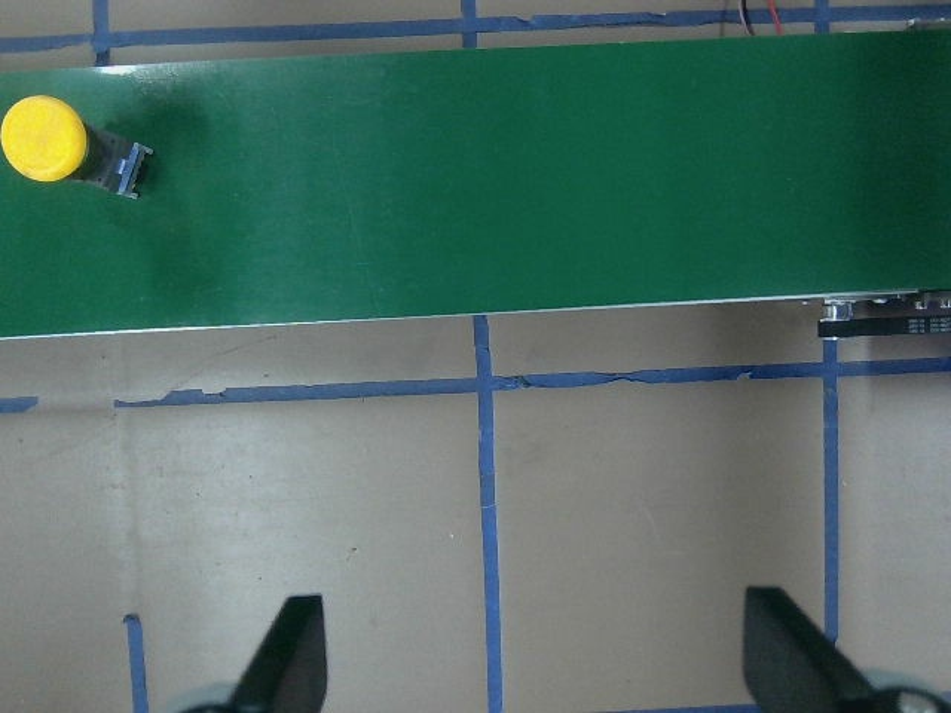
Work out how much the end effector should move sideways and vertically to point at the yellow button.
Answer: Left: 221 millimetres, up: 143 millimetres
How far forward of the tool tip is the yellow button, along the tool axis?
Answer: About 187 millimetres
